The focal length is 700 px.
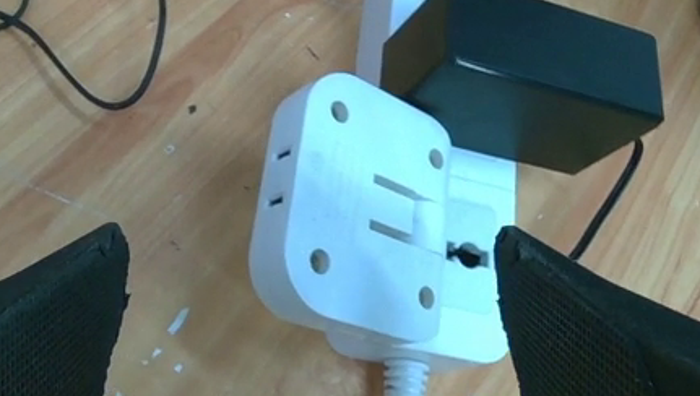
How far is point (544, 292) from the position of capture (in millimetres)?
121

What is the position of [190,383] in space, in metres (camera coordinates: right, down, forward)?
(-0.046, 0.054, 0.204)

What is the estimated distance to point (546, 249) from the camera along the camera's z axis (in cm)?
13.0

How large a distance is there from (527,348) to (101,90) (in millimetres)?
154

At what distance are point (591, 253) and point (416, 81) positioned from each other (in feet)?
0.390

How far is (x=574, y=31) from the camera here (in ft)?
0.646

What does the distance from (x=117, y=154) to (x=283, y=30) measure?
0.250 ft

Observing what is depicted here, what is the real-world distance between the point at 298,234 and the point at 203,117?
8.2 cm

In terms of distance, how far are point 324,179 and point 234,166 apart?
0.064 meters

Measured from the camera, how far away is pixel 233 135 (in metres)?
0.231

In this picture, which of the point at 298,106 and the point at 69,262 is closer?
the point at 69,262

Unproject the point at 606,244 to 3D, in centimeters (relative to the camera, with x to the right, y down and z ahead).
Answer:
(9.7, 1.7, 27.5)

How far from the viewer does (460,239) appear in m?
0.215

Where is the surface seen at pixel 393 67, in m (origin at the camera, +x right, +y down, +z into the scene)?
(0.013, -0.039, 0.209)

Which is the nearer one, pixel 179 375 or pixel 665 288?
pixel 179 375

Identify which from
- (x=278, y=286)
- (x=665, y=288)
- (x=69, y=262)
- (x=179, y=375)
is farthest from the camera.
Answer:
(x=665, y=288)

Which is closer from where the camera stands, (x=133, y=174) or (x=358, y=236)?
(x=358, y=236)

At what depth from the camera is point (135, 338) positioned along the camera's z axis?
0.663 feet

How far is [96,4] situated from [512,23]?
0.441ft

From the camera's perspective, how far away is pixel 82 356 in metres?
0.123

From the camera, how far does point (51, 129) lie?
20.9cm

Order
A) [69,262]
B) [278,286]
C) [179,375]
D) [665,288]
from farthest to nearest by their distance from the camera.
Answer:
[665,288] > [179,375] > [278,286] > [69,262]

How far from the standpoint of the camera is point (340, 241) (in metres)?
0.172
